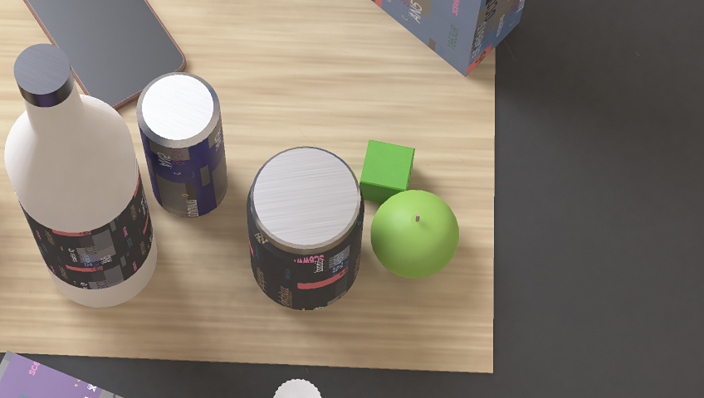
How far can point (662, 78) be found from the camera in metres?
1.277

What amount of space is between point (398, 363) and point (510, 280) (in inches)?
3.93

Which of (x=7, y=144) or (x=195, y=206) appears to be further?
(x=195, y=206)

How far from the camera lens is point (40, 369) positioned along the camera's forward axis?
3.838ft

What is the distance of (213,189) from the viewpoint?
119.2cm

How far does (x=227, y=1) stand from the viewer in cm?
128.8

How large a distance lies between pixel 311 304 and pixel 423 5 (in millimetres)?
226

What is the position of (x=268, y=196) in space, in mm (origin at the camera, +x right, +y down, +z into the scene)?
(-52, -1, 1099)

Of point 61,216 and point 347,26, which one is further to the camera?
point 347,26

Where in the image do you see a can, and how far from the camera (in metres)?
(183, 143), 1.104 metres

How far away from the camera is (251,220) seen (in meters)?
1.112

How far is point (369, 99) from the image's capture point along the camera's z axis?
1263 mm

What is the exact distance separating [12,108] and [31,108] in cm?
30.7

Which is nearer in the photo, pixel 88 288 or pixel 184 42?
pixel 88 288

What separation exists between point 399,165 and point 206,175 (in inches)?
5.45

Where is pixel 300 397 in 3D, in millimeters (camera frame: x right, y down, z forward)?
(-34, 131, 1152)

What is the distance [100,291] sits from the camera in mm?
1168

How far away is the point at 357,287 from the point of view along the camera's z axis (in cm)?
121.1

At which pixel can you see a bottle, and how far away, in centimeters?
(79, 184), 101.4 centimeters
